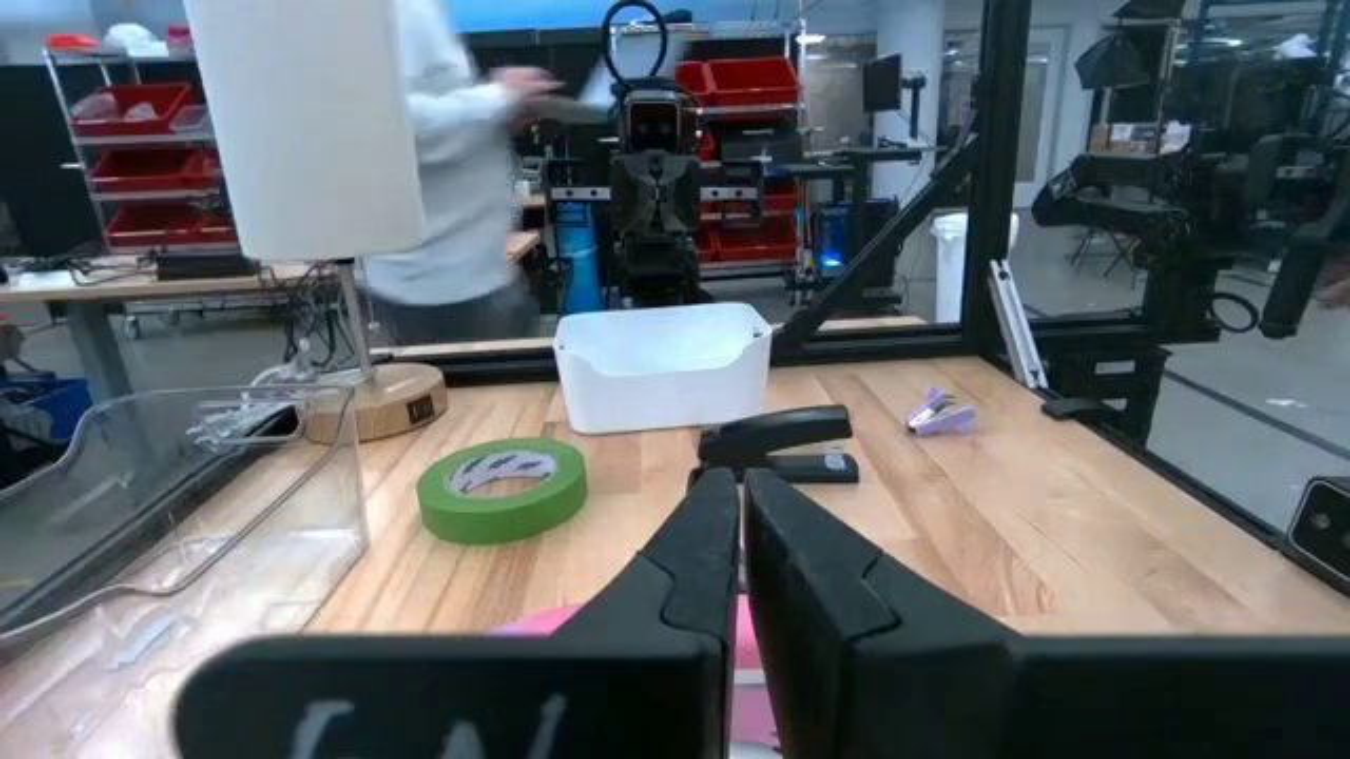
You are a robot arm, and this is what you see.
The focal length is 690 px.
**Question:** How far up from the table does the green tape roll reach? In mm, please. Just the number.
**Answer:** 27

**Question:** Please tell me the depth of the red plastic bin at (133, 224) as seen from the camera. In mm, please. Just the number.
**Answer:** 4377

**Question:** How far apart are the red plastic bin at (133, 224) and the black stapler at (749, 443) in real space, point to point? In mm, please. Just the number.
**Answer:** 5383

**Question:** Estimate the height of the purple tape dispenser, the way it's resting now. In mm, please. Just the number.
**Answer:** 21

